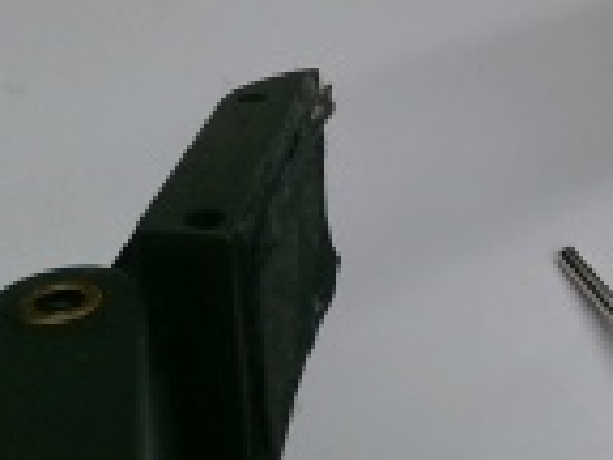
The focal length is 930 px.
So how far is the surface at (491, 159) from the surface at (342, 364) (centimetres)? 8.1 centimetres
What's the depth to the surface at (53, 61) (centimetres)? 27.3 centimetres
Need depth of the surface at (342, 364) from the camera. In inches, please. 9.2 inches
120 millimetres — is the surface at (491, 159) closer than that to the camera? Nope
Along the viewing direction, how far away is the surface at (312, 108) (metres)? 0.100 metres
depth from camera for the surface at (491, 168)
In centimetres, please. 27.2 centimetres
